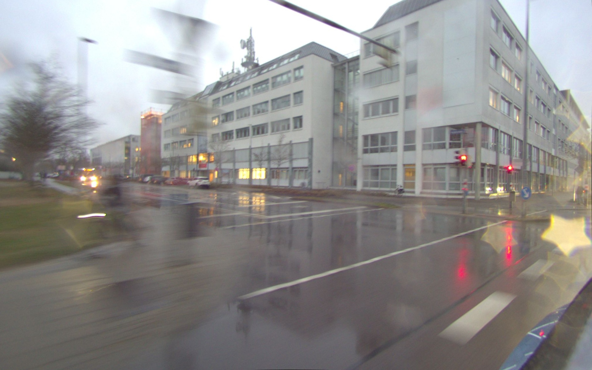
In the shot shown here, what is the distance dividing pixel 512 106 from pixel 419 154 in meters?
13.3

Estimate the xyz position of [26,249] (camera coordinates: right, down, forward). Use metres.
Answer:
(-5.35, 1.32, 6.16)

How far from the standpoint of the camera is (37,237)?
7.40 metres

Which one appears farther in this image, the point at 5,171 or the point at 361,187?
the point at 5,171

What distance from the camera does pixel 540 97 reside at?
4529cm

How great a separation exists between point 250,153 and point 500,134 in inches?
1431

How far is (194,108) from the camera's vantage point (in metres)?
5.76

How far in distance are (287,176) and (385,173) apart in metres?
16.8

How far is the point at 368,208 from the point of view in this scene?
655 inches

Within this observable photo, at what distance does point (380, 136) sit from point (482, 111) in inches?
406

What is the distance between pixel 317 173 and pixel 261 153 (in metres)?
8.49

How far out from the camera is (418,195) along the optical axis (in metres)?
31.2

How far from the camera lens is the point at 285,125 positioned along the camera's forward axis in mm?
47015

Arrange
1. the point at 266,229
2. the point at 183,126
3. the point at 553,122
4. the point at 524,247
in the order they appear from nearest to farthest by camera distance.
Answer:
the point at 266,229 < the point at 524,247 < the point at 553,122 < the point at 183,126

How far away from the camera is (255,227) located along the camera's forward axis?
34.0ft

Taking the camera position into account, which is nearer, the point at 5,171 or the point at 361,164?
the point at 361,164

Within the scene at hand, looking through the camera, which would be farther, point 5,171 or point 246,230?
point 5,171

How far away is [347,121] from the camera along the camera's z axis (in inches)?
1721

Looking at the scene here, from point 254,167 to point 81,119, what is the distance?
34196mm

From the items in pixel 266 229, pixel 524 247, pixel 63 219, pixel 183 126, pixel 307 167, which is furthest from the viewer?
pixel 183 126

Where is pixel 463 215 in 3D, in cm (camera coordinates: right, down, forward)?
(798, 153, 1423)

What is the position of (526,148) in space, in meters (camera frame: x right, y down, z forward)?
(29.92, -4.01, 38.99)

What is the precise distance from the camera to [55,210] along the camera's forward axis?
12.5 meters
